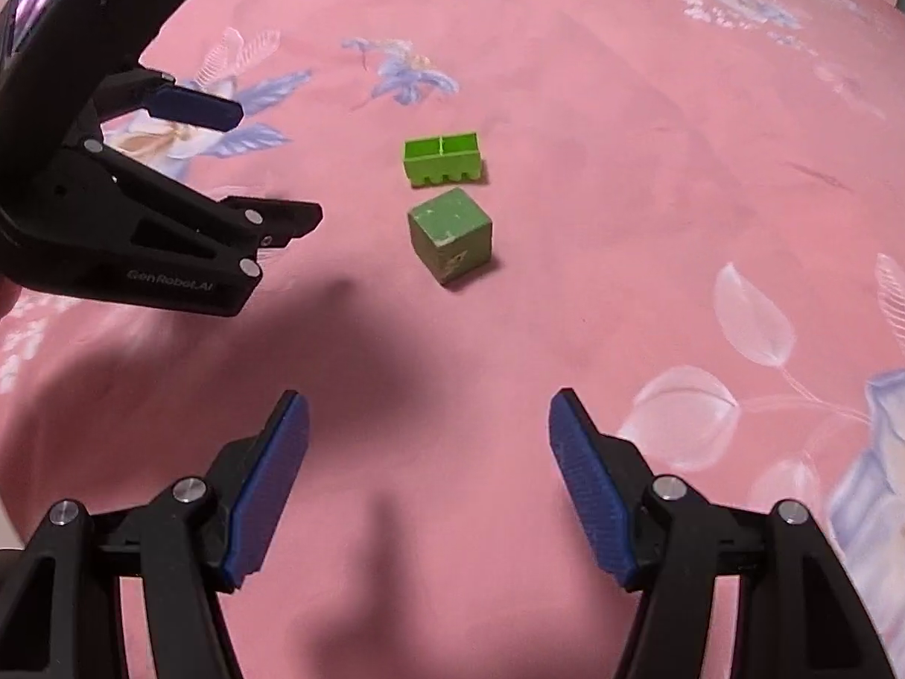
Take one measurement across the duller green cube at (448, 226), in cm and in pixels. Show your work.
True span ≈ 3.9 cm
Opposite edges: (434, 198), (470, 270)
Span in the image = sqrt((470 - 434)^2 + (270 - 198)^2) = 80 px
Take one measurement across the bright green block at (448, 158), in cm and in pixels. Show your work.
True span ≈ 4.3 cm
Opposite edges: (403, 163), (480, 156)
Span in the image = sqrt((480 - 403)^2 + (163 - 156)^2) = 77 px
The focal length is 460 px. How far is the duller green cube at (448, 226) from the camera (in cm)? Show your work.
Depth = focal length * true span / span in the image = 460 * 3.9 / 80 = 22.4 cm
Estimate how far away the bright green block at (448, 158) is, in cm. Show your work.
Depth = focal length * true span / span in the image = 460 * 4.3 / 77 = 25.7 cm
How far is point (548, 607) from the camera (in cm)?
13.0
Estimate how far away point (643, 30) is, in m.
0.371
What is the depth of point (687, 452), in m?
0.157
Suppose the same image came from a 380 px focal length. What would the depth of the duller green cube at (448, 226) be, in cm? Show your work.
Depth = focal length * true span / span in the image = 380 * 3.9 / 80 = 18.5 cm
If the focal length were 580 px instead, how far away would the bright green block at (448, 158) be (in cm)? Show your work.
Depth = focal length * true span / span in the image = 580 * 4.3 / 77 = 32.4 cm
